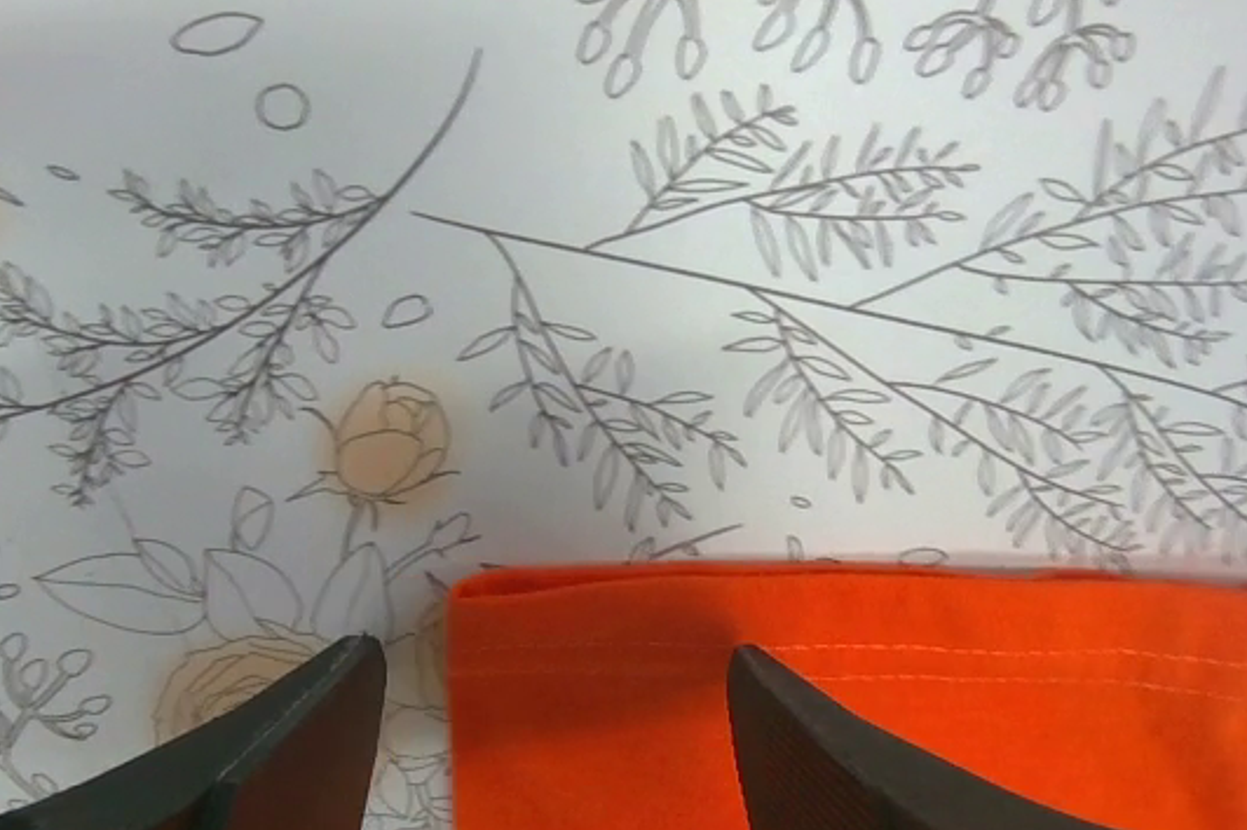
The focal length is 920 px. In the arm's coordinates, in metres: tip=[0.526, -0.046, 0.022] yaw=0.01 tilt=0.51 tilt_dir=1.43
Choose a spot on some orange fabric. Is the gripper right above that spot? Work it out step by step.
Orange fabric: pixel (1149, 706)
Where the gripper would land: (546, 655)
Offset right in the picture ≈ 0.105 m
Offset up in the picture ≈ -0.012 m
Picture right, in the arm's axes = (cos(yaw), sin(yaw)) = (cos(0.01), sin(0.01)) = (1.000, 0.010)
Picture up, in the arm's axes = (-sin(yaw), cos(yaw)) = (-0.010, 1.000)
Move = offset right × picture right + offset up × picture up = 0.105 × (1.000, 0.010) + (-0.012) × (-0.010, 1.000) = (0.105, -0.011) m
New position = tip + move = (0.526, -0.046) + (0.105, -0.011) = (0.631, -0.057) m
Length of the move = √(0.105² + (-0.011)²) = 0.106 m
Lined up (within 0.02 m)? 0.106 ≥ 0.02, so no
